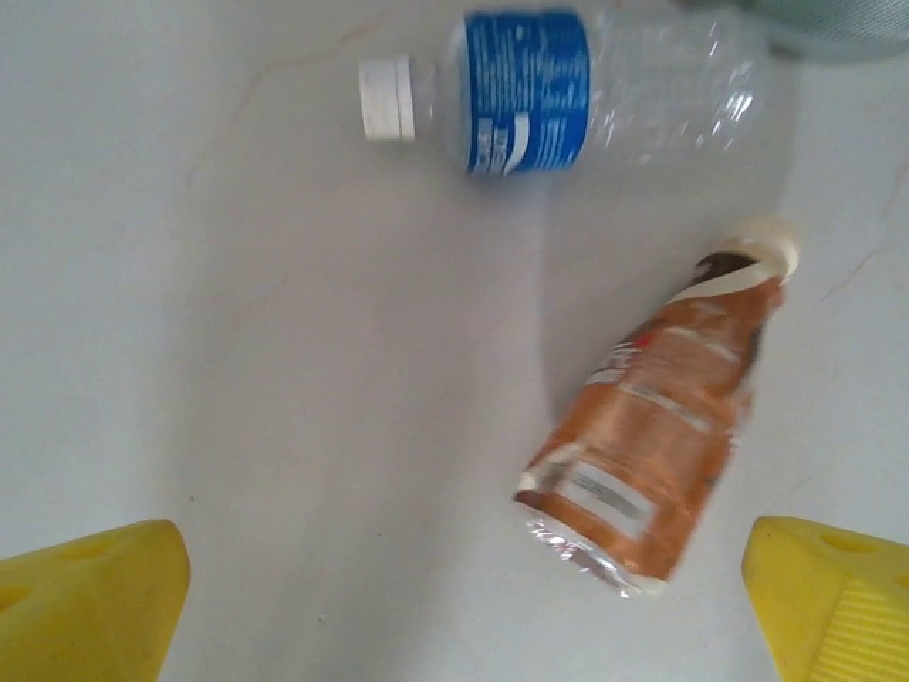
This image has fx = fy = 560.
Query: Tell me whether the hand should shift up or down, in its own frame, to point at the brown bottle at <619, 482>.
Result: down
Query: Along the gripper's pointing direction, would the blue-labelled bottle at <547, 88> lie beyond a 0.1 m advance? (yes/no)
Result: yes
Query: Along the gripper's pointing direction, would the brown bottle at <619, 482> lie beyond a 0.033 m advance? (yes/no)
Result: yes
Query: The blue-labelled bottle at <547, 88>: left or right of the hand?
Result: right
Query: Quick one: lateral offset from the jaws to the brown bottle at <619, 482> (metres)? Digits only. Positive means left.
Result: -0.051
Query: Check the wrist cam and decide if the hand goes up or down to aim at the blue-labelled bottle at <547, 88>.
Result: up
